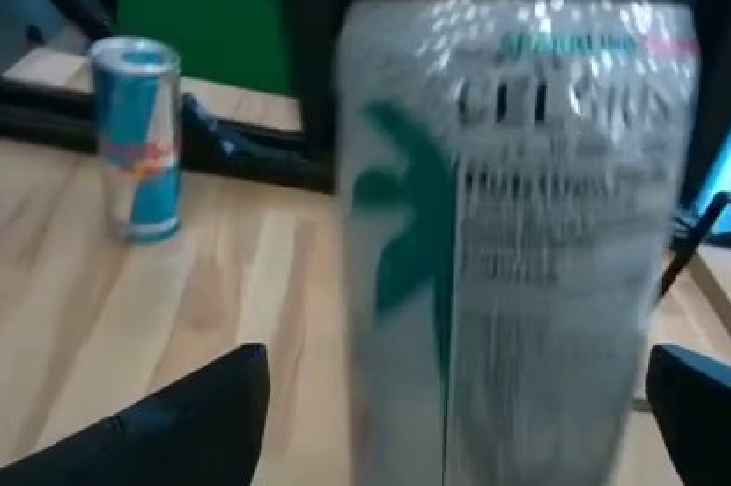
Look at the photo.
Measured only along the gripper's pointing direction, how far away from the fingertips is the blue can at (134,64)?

27.9 cm.

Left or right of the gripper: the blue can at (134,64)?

Left.

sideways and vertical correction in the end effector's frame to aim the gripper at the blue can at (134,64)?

18.6 cm left; 5.7 cm up.

